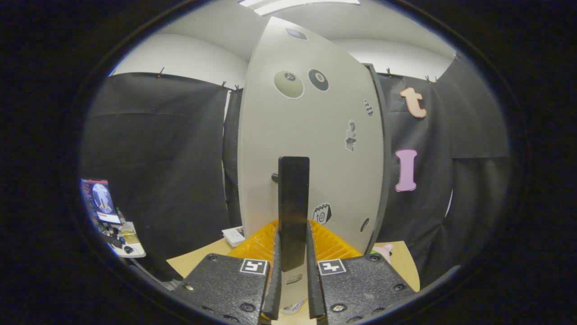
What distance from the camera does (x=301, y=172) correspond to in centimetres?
13.0

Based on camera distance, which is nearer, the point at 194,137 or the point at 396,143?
the point at 396,143

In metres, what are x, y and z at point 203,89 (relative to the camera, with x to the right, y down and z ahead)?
(-0.776, -0.747, 0.920)

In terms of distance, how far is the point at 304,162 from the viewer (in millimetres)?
131

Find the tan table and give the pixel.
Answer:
[195,259]

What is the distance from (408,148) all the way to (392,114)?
0.798 ft

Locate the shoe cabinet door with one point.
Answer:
(315, 149)

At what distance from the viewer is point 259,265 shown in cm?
6.2

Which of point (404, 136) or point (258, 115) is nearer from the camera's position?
point (258, 115)

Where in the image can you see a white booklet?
(233,236)

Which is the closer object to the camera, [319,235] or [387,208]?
[319,235]

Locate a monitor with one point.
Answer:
(102, 201)

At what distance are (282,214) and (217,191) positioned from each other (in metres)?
1.178

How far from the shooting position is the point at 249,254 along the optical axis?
0.082 m

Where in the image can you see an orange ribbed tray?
(336,245)

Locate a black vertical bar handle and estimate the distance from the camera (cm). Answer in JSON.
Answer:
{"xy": [294, 198], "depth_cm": 12.6}

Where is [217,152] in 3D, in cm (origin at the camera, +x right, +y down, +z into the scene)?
(-63.3, -10.9, 110.5)

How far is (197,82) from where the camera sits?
84.7 cm

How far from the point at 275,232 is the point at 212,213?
47.36 inches

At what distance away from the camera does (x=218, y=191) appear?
1.100 metres

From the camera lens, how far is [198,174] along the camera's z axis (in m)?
0.970

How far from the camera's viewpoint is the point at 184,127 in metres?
0.857

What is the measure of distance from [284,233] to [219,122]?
4.153ft
